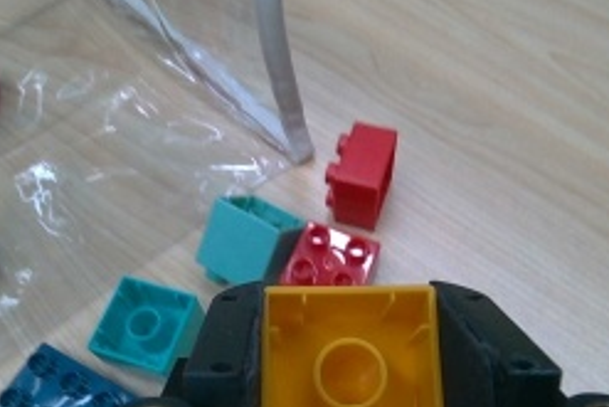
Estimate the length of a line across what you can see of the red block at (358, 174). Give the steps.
True size ≈ 4.1 cm
Edges: (348, 224), (369, 127)
Size in pixels = √((369 - 348)² + (224 - 127)²) = 99 px
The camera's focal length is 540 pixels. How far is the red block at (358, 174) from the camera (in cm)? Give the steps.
Distance from the camera = focal length × true size / size in pixels = 540 × 4.1 / 99 = 22.4 cm
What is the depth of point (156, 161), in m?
0.261
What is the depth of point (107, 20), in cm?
31.1
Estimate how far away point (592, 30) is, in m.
0.282
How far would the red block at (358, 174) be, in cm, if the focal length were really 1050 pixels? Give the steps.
Distance from the camera = focal length × true size / size in pixels = 1050 × 4.1 / 99 = 43.5 cm
